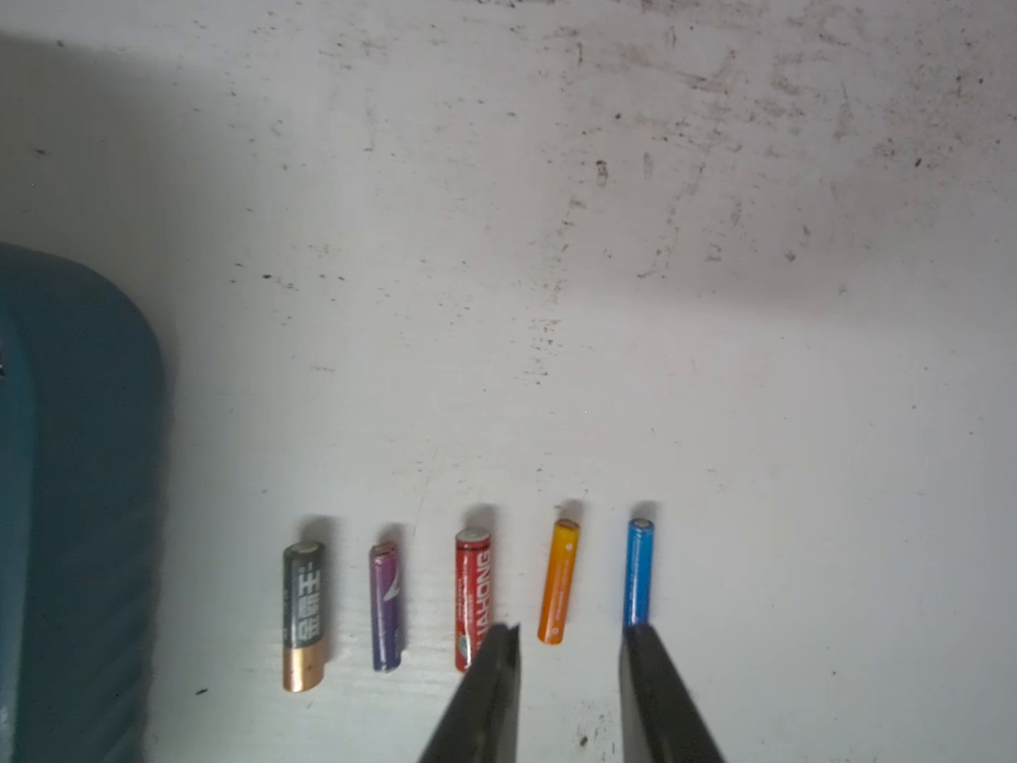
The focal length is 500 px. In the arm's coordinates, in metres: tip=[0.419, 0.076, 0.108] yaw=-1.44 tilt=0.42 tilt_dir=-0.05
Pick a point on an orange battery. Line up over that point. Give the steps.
Orange battery: at (564, 532)
Spot straight below the gripper: (541, 490)
Gap right in the image ≈ 0.008 m
Gap up in the image ≈ -0.012 m
Image right, in the arm's axes = (cos(yaw), sin(yaw)) = (cos(-1.44), sin(-1.44)) = (0.130, -0.991)
Image up, in the arm's axes = (-sin(yaw), cos(yaw)) = (0.991, 0.130)
Move = gap right × image right + gap up × image up = 0.008 × (0.130, -0.991) + (-0.012) × (0.991, 0.130) = (-0.011, -0.009) m
Target = tip + move = (0.419, 0.076) + (-0.011, -0.009) = (0.408, 0.067) m
Distance to move = √((-0.011)² + (-0.009)²) = 0.014 m
Lined up before the move (within 0.02 m)? 0.014 < 0.02, so yes
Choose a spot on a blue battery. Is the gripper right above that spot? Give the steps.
Blue battery: at (639, 532)
Spot straight below the gripper: (541, 490)
Gap right in the image ≈ 0.038 m
Gap up in the image ≈ -0.013 m
Image right, in the arm's axes = (cos(yaw), sin(yaw)) = (cos(-1.44), sin(-1.44)) = (0.130, -0.991)
Image up, in the arm's axes = (-sin(yaw), cos(yaw)) = (0.991, 0.130)
Move = gap right × image right + gap up × image up = 0.038 × (0.130, -0.991) + (-0.013) × (0.991, 0.130) = (-0.008, -0.039) m
Target = tip + move = (0.419, 0.076) + (-0.008, -0.039) = (0.411, 0.037) m
Distance to move = √((-0.008)² + (-0.039)²) = 0.040 m
Lined up (within 0.02 m)? 0.040 ≥ 0.02, so no
